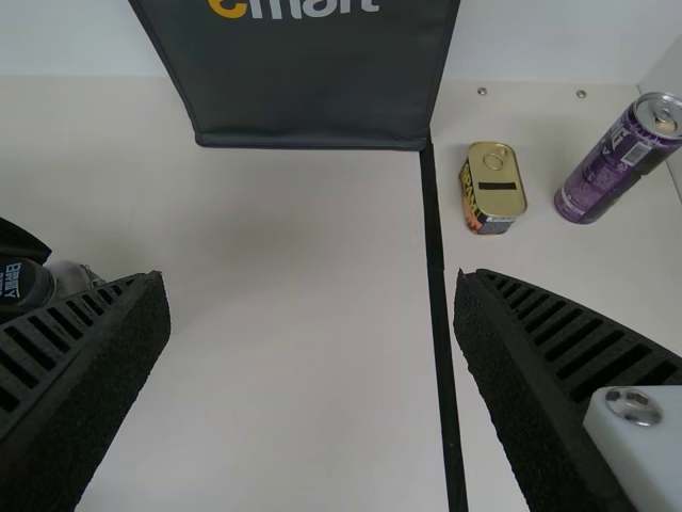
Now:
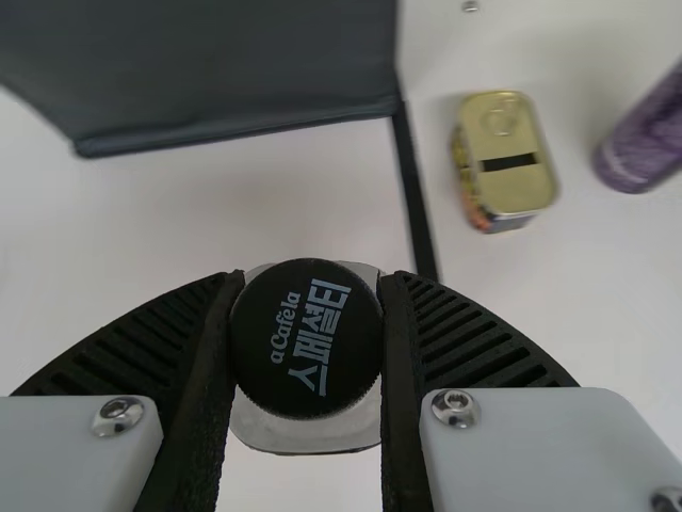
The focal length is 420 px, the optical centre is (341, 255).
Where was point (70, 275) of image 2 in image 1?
[181, 222]
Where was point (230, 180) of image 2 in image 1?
[304, 176]
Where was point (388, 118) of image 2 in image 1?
[418, 153]
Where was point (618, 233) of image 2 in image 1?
[566, 247]
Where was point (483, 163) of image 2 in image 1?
[480, 184]
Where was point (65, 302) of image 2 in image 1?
[175, 239]
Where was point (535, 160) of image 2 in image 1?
[514, 187]
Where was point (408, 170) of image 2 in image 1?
[428, 187]
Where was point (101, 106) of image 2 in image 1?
[232, 111]
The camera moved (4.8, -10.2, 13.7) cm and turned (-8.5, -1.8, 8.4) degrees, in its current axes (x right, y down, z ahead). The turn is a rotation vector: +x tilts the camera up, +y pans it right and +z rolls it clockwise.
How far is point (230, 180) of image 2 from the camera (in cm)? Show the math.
In image 1: (304, 176)
Lens distortion: small
Without the rotation = (304, 176) rotated by (8.5, 1.8, -8.4) degrees = (300, 115)
Shift in x = 300 - 230 = 70 px
Pixels from centre = 300 - 341 = -41 px
Depth = (focal length * move right - pixels from centre * move ahead) / shift = (420 * 4.8 - (-41) * 13.7) / 70 = (2016 - (-561.7)) / 70 = 2577.7 / 70 = 36.8 cm
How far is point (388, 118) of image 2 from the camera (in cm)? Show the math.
In image 1: (418, 153)
Lens distortion: small
Without the rotation = (418, 153) rotated by (8.5, 1.8, -8.4) degrees = (415, 71)
Shift in y = 71 - 118 = -47 px
Pixels from centre = 71 - 255 = -184 px
Depth = (focal length * move down - pixels from centre * move ahead) / shift = (420 * (-10.2) - (-184) * 13.7) / (-47) = (-4284 - (-2520.8)) / (-47) = -1763.2 / (-47) = 37.5 cm
